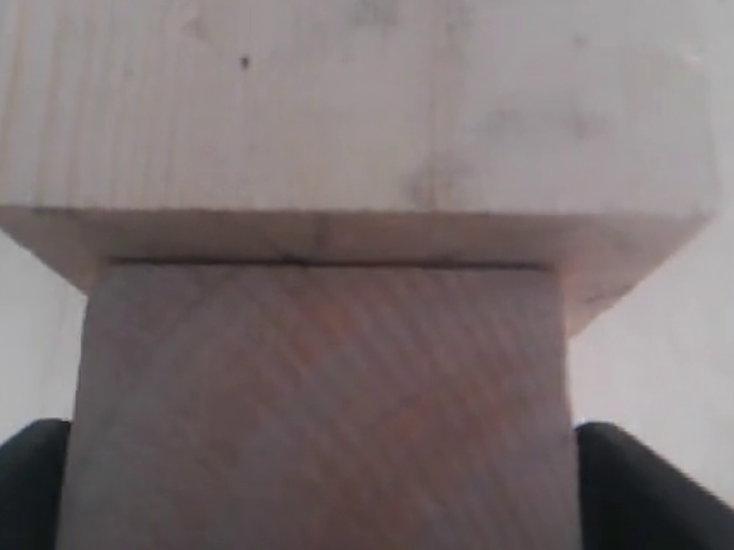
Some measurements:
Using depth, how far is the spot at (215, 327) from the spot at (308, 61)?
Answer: roughly 3.1 centimeters
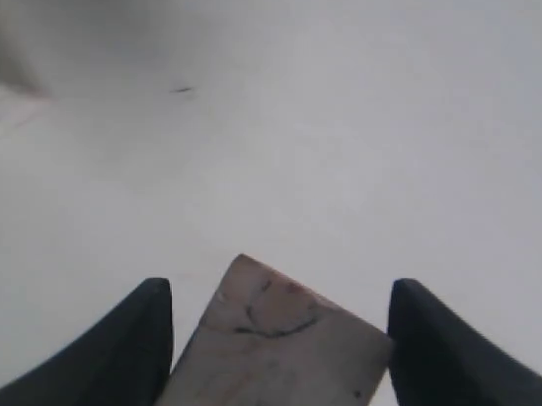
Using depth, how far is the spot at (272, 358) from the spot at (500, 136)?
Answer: roughly 16.3 centimeters
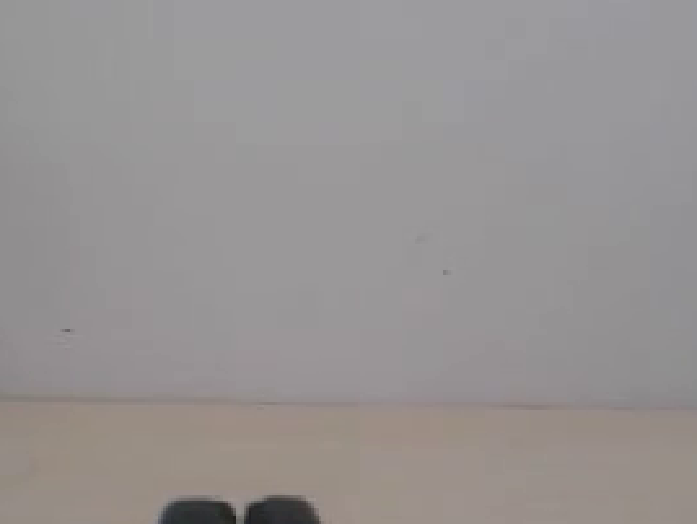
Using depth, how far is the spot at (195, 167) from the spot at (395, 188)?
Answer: roughly 10.4 centimeters
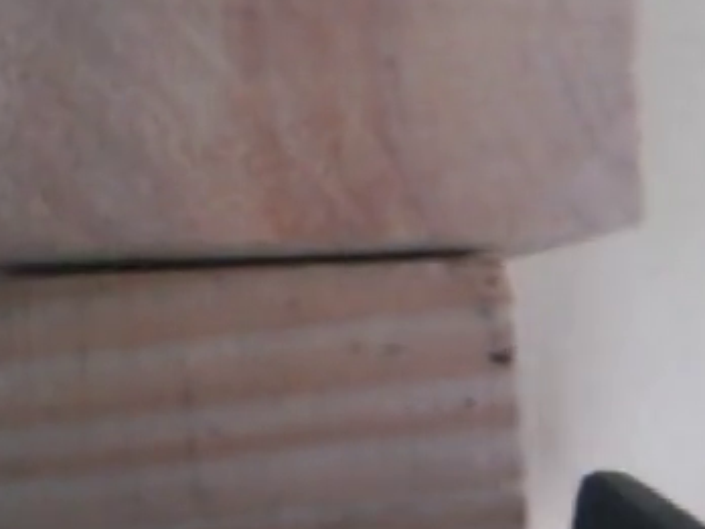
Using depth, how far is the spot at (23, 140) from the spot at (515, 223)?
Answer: roughly 4.1 centimeters
